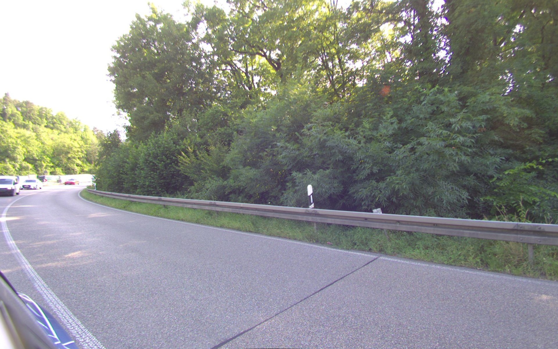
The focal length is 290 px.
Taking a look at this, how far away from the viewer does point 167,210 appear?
12.3 metres

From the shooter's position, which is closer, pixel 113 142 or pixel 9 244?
pixel 9 244

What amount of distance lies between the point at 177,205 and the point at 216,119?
39.9 feet

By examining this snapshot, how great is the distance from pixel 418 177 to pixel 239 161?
22.5ft

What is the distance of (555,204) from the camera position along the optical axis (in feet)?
21.4

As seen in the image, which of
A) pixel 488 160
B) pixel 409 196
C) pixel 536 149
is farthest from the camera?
pixel 536 149

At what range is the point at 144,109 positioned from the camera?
987 inches

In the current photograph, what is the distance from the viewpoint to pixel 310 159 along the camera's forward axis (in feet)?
31.0

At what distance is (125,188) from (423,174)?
2042 centimetres

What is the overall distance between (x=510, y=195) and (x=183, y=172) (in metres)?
13.5

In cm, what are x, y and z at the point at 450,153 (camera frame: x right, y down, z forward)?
(392, -42, 648)

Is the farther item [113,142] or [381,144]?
[113,142]

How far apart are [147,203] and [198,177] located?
2.99 metres

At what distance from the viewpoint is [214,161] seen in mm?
15135

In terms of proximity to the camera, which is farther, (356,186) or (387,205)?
(356,186)

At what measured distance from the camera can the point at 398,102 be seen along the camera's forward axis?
8965mm

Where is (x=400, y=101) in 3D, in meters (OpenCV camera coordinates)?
(3.86, -2.13, 8.89)

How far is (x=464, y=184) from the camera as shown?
24.7 feet

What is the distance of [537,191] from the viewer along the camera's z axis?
7.12 metres

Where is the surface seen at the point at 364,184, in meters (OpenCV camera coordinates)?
(2.17, 0.25, 7.00)

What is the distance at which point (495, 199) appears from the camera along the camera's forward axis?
691 cm

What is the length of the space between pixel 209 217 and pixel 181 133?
34.8ft

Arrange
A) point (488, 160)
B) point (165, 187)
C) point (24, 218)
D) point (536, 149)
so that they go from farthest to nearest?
point (165, 187) > point (24, 218) > point (536, 149) > point (488, 160)
